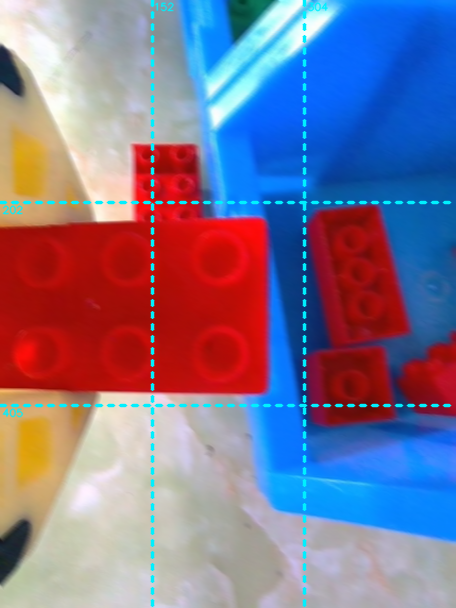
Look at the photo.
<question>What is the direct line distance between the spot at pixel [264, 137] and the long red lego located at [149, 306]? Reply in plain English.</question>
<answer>Looks like 12.3 centimetres.</answer>
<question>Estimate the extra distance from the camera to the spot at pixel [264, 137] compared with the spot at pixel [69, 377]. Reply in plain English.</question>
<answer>Estimated 9.6 centimetres.</answer>
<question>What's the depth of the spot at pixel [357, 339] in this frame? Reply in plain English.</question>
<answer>Roughly 18.3 centimetres.</answer>
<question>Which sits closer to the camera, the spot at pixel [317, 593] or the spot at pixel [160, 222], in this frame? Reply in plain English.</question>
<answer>The spot at pixel [160, 222] is closer.</answer>
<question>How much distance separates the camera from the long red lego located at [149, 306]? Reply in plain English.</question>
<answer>That's 7.2 centimetres.</answer>
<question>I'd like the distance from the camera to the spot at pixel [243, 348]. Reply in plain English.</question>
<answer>Its depth is about 7.0 centimetres.</answer>
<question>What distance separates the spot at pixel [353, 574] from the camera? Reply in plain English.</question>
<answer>Depth: 18.7 centimetres.</answer>
